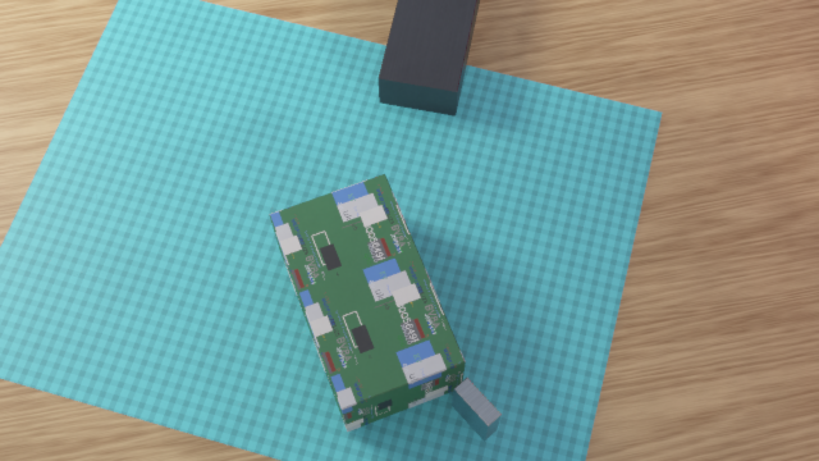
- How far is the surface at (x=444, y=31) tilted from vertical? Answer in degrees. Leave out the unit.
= 90
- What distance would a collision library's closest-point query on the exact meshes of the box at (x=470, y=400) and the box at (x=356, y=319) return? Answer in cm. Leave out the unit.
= 0.6
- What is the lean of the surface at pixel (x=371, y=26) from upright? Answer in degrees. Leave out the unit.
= 90
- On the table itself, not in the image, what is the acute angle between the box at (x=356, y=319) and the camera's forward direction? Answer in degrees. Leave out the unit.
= 21
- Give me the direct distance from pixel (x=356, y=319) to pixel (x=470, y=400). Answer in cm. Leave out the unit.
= 11.0
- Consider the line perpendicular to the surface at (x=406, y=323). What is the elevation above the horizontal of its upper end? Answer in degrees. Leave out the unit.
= 90
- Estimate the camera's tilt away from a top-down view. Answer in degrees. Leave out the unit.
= 24
